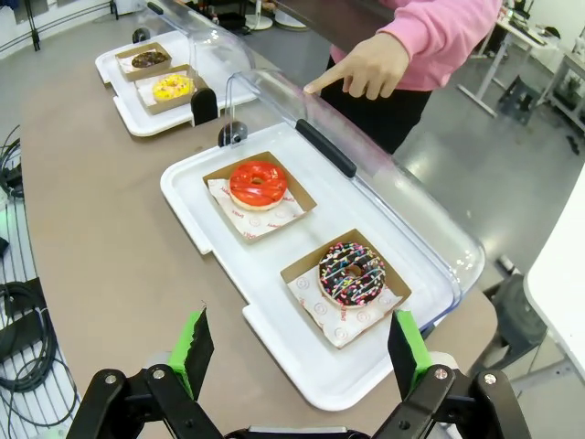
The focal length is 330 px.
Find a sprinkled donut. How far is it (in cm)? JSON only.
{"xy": [352, 273], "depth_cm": 45.0}
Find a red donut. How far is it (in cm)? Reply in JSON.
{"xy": [257, 182], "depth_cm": 52.9}
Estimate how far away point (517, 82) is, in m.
2.50
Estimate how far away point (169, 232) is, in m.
0.49
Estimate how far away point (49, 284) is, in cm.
40.7
